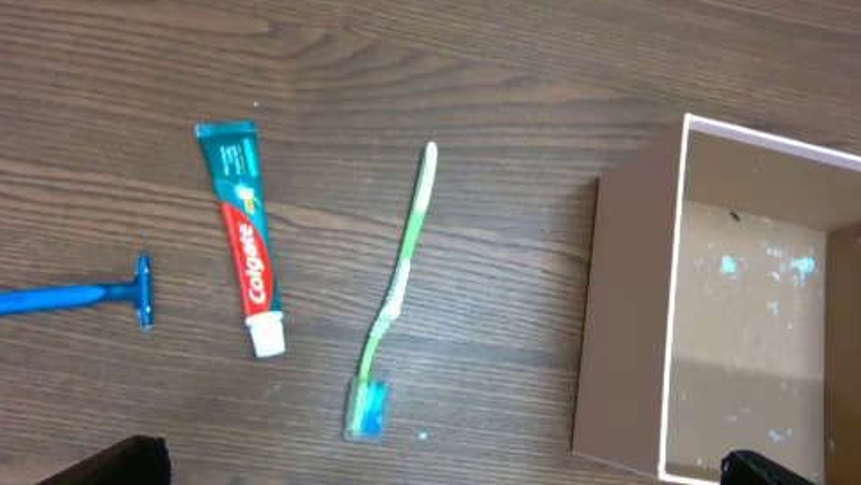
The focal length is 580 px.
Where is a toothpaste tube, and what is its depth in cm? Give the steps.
Location: (228, 139)
Edge pixels: (224, 123), (270, 357)
Apparent size = √((270 - 224)² + (357 - 123)²) = 238 px
True size ≈ 14.5 cm
Depth = focal length · true size / apparent size = 580 · 14.5 / 238 = 35.3 cm
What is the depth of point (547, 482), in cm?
35.4
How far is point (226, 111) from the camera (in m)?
0.36
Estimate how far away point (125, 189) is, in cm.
34.0
